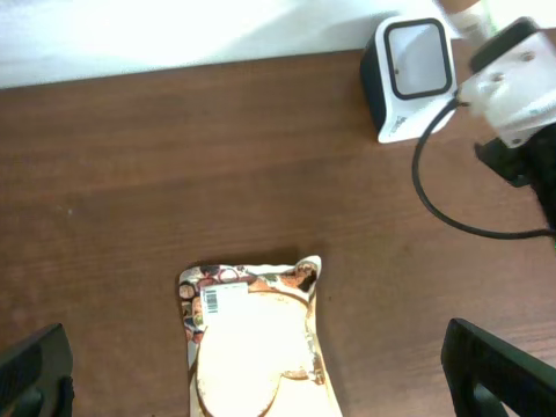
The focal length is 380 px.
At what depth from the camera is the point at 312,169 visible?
462 millimetres

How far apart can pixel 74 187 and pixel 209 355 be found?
24.4cm

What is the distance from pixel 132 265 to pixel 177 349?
0.102 metres

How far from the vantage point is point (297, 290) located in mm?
393

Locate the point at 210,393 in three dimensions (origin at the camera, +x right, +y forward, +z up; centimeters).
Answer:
(-6.7, 36.3, -18.1)

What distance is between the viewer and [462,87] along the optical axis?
281mm

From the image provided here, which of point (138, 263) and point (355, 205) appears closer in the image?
point (138, 263)

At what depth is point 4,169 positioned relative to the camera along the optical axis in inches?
16.47

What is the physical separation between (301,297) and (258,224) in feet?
0.322

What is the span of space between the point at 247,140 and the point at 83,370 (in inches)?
12.19

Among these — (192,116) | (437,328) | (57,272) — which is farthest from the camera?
(192,116)

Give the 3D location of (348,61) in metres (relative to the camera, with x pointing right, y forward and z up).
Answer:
(0.093, 0.510, 0.197)

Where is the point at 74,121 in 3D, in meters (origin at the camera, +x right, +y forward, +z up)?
(-0.248, 0.444, 0.107)

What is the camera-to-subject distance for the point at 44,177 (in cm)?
42.1

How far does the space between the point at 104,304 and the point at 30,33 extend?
29.7 cm

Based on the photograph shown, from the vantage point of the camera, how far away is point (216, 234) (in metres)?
0.427

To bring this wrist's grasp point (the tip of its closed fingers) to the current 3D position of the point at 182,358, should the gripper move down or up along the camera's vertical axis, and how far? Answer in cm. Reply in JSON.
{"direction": "down", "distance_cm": 12.3}

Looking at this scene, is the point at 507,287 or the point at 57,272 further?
the point at 507,287

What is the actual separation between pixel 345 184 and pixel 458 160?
153 millimetres

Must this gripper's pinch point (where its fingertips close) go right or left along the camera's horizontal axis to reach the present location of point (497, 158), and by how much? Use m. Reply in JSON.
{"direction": "right", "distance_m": 0.187}

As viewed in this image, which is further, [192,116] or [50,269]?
[192,116]

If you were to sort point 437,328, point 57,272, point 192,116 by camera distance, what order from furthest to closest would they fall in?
point 192,116 → point 437,328 → point 57,272

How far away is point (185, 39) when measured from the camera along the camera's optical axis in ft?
1.435

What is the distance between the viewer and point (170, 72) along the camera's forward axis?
18.77 inches

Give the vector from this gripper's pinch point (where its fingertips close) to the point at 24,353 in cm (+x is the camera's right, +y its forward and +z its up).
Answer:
(-4.7, -2.0, 0.4)

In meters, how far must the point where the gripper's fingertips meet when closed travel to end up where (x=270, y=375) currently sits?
0.306

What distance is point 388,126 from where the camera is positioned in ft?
1.473
